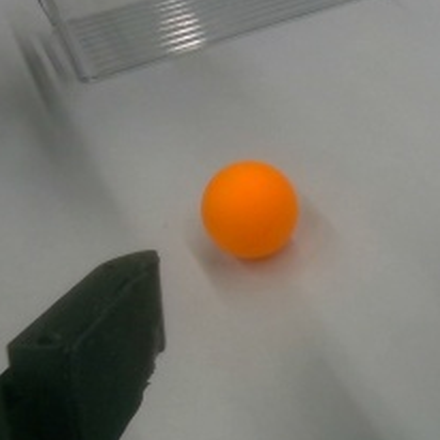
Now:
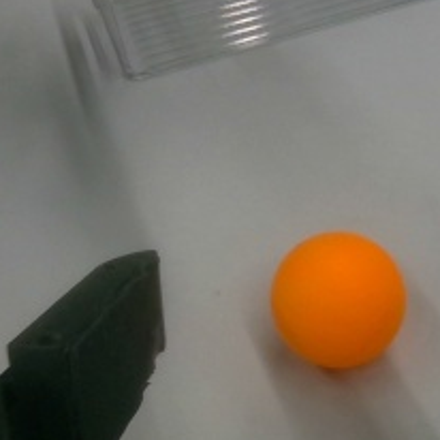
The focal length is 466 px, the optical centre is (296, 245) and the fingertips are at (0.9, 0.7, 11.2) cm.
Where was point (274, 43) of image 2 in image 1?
[204, 49]
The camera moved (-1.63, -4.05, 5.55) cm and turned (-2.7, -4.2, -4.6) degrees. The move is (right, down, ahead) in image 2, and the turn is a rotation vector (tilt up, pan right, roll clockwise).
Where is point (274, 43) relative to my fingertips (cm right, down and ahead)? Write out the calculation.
In image 1: (204, 49)
Lens distortion: small
Corrected for the turn = (204, 49) rotated by (2.7, 4.2, 4.6) degrees = (254, 19)
Shift in y = 19 - 43 = -24 px
Pixels from centre = 19 - 245 = -226 px
Depth = (focal length · move down - pixels from centre · move ahead) / shift = (466 · (-4.05) - (-226) · 5.55) / (-24) = (-1887.3 - (-1254.3)) / (-24) = -633 / (-24) = 26.4 cm
Right of the camera = (x - centre x) · depth / focal length = (274 - 296) · 26.4 / 466 = -1.2 cm
Down from the camera = (y - centre y) · depth / focal length = (43 - 245) · 26.4 / 466 = -11.4 cm
Offset = (right, down, depth) - fingertips = (-1.2, -11.4, 26.4) - (0.9, 0.7, 11.2) = (-2.1, -12.1, 15.2) cm
If I closed now, would that point be between the fingertips? no
